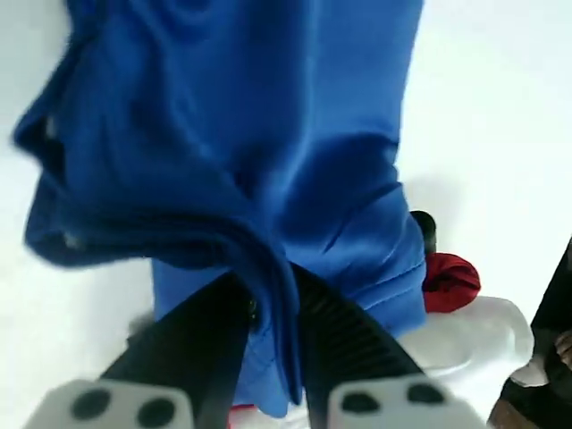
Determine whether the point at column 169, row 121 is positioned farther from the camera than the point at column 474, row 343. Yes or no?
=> No.
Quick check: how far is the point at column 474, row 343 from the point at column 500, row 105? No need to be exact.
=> 137 mm.
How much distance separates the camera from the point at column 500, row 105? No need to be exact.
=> 230 mm.
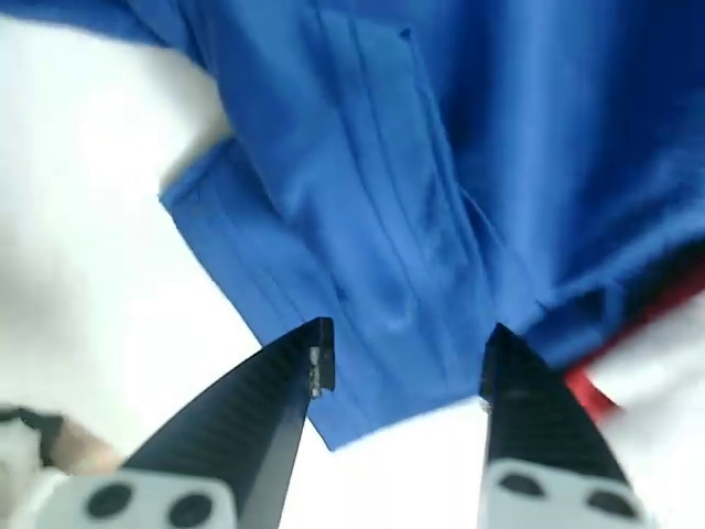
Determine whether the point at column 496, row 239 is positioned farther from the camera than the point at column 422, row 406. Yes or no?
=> No.
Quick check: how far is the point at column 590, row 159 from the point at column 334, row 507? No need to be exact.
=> 161 mm.
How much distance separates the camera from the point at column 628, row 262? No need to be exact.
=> 145 mm.
